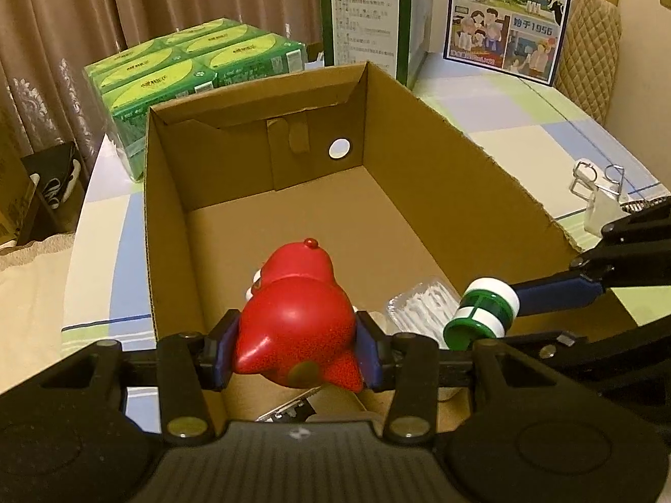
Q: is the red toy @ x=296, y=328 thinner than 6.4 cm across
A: Yes.
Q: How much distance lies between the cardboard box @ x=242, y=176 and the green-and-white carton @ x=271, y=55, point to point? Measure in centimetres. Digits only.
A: 18.2
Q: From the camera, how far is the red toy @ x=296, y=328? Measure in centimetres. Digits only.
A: 12.4
